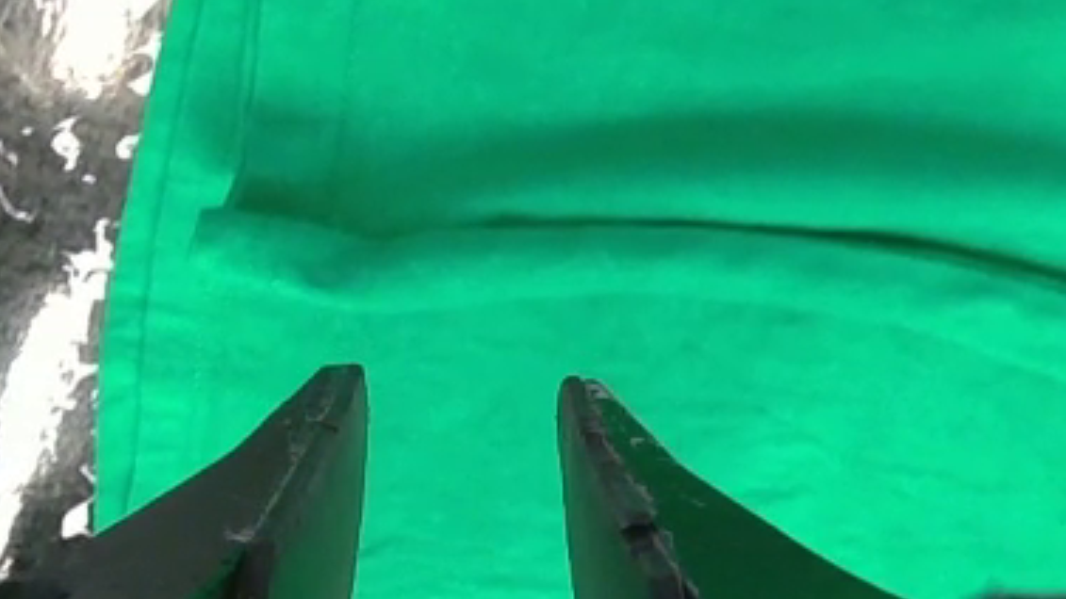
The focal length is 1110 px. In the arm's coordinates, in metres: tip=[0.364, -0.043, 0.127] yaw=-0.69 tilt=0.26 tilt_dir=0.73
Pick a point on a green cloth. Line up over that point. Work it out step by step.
Green cloth: at (631, 43)
Spot straight below the gripper: (449, 52)
Offset right in the picture ≈ 0.039 m
Offset up in the picture ≈ 0.003 m
Picture right, in the arm's axes = (cos(yaw), sin(yaw)) = (cos(-0.69), sin(-0.69)) = (0.771, -0.637)
Picture up, in the arm's axes = (-sin(yaw), cos(yaw)) = (0.637, 0.771)
Move = offset right × picture right + offset up × picture up = 0.039 × (0.771, -0.637) + 0.003 × (0.637, 0.771) = (0.032, -0.023) m
Target = tip + move = (0.364, -0.043) + (0.032, -0.023) = (0.396, -0.066) m
Distance to move = √(0.032² + (-0.023)²) = 0.039 m
Lined up before moving (within 0.02 m)? 0.039 ≥ 0.02, so no
